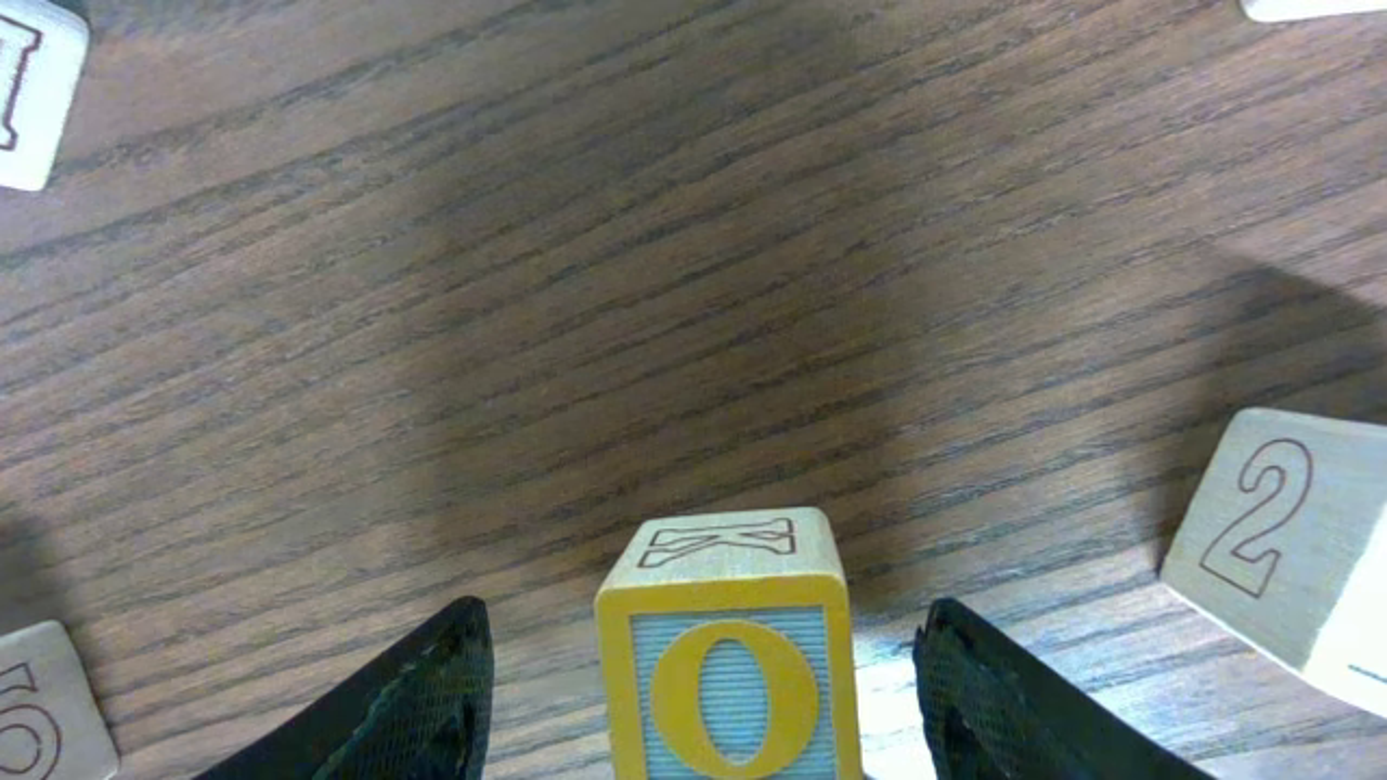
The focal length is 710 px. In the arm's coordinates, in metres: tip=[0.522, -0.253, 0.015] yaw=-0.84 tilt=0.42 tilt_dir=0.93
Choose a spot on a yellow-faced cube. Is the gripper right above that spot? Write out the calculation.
Yellow-faced cube: pixel (724, 625)
Where the gripper would land: (691, 640)
Offset right in the picture ≈ 0.005 m
Offset up in the picture ≈ 0.008 m
Picture right, in the arm's axes = (cos(yaw), sin(yaw)) = (cos(-0.84), sin(-0.84)) = (0.667, -0.745)
Picture up, in the arm's axes = (-sin(yaw), cos(yaw)) = (0.745, 0.667)
Move = offset right * picture right + offset up * picture up = 0.005 * (0.667, -0.745) + 0.008 * (0.745, 0.667) = (0.009, 0.002) m
Target = tip + move = (0.522, -0.253) + (0.009, 0.002) = (0.531, -0.251) m
Distance to move = sqrt(0.009^2 + 0.002^2) = 0.009 m
Lined up (within 0.02 m)? 0.009 < 0.02, so yes
